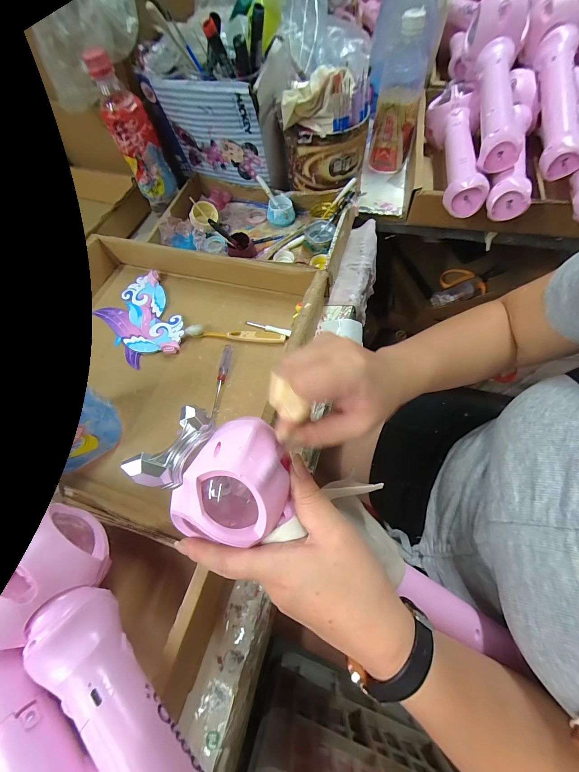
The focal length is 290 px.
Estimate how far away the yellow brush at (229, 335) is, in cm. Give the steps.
Edge pixels: (184, 330), (285, 340)
Physical size across the view ≈ 14.0 cm
Size in the image = √((285 - 184)² + (340 - 330)²) = 101 px
Distance = focal length × physical size / size in the image = 290 × 14.0 / 101 = 40.2 cm
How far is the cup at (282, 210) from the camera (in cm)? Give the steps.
Edge pixels: (281, 192), (281, 227)
Physical size across the view ≈ 6.0 cm
Size in the image = 227 - 192 = 35 px
Distance = focal length × physical size / size in the image = 290 × 6.0 / 35 = 49.7 cm
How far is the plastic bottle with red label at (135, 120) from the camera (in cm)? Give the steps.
Edge pixels: (92, 49), (167, 206)
Physical size across the view ≈ 26.0 cm
Size in the image = √((167 - 92)² + (206 - 49)²) = 174 px
Distance = focal length × physical size / size in the image = 290 × 26.0 / 174 = 43.3 cm
